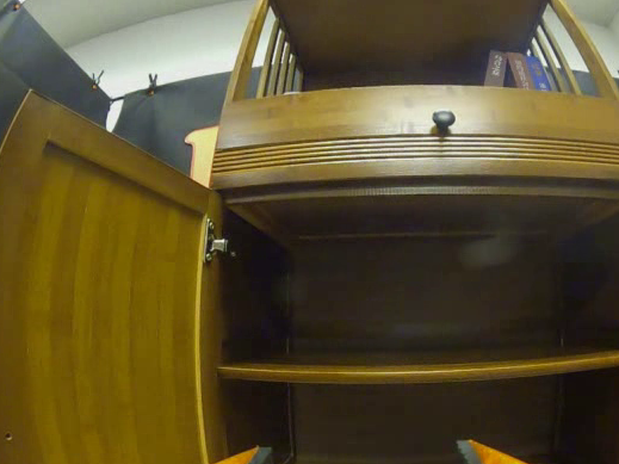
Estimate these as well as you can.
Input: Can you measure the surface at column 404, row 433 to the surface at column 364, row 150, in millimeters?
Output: about 644 mm
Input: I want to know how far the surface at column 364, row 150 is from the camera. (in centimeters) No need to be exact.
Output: about 44 cm
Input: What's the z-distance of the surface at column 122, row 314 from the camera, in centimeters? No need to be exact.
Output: about 29 cm
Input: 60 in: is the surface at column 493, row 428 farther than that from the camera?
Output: no
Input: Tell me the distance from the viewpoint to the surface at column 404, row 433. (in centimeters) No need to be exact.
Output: about 67 cm
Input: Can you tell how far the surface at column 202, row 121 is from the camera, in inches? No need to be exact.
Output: about 45 in
